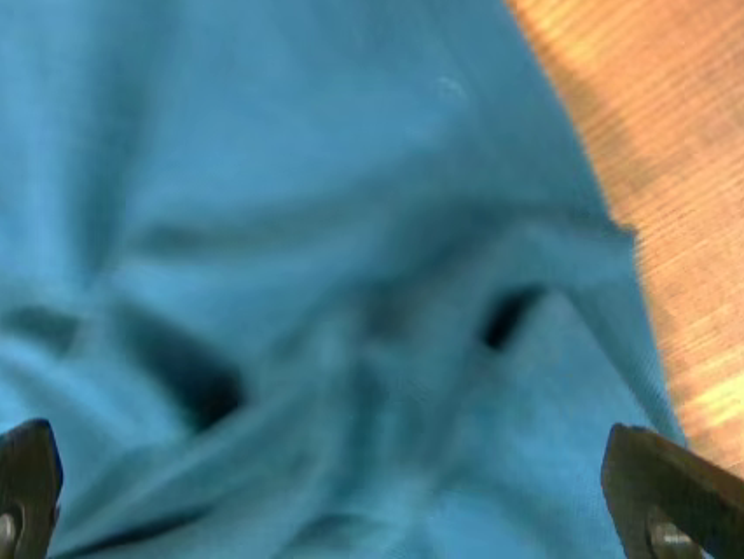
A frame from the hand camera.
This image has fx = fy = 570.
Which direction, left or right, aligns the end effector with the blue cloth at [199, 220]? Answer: left
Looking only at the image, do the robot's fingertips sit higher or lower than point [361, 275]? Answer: lower
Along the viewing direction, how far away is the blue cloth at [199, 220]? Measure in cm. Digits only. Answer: 18.7
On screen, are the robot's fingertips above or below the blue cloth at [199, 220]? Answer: below
